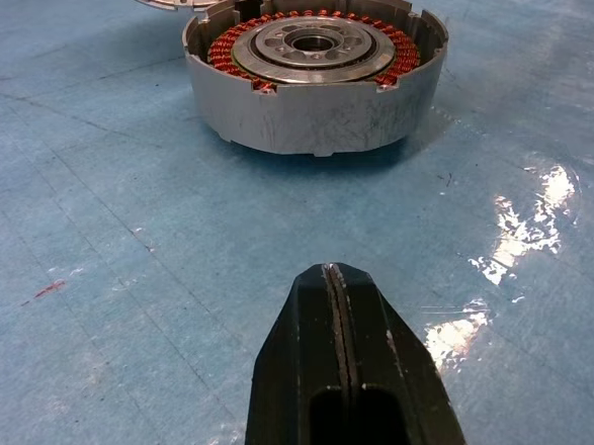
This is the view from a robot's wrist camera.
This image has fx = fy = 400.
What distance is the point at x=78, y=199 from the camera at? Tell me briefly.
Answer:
It's 13.1 cm away.
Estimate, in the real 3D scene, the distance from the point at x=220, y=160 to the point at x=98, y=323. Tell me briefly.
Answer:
Approximately 7.0 cm.
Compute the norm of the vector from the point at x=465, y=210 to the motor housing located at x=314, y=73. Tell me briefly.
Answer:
Looks like 6.8 cm.
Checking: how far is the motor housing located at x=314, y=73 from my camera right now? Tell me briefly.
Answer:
Estimated at 13.5 cm.
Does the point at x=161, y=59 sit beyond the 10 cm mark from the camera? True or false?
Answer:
True.
